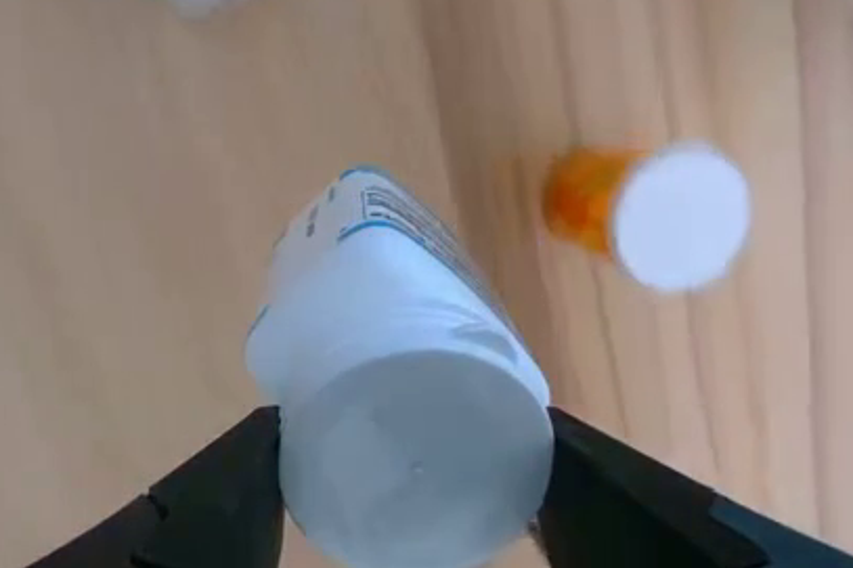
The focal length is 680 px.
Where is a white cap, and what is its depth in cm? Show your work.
Position in the image: (684, 204)
Opposite edges: (681, 145), (681, 290)
Size in pixels = 290 - 145 = 145 px
Real size: about 4.6 cm
Distance from the camera = focal length * real size / size in pixels = 680 * 4.6 / 145 = 21.6 cm
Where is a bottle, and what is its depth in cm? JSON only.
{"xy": [395, 372], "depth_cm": 8.7}
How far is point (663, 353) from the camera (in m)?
0.30
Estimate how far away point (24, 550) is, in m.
0.23
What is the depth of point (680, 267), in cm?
21.6
